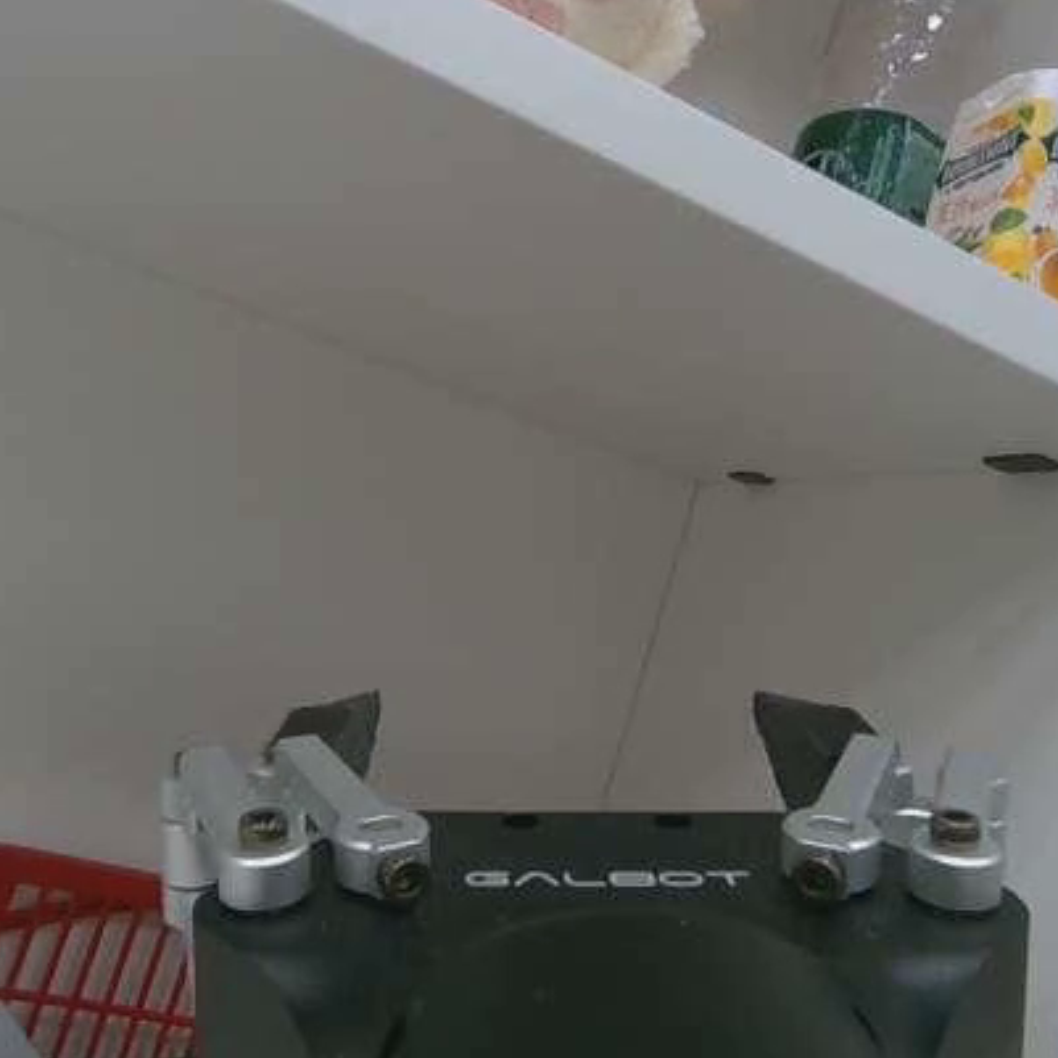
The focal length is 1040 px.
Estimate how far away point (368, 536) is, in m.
0.412
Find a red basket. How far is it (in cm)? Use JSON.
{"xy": [38, 932], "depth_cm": 35.6}
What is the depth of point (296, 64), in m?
0.189
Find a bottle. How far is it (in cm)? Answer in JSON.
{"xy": [877, 133], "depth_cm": 32.6}
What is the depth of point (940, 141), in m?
0.328
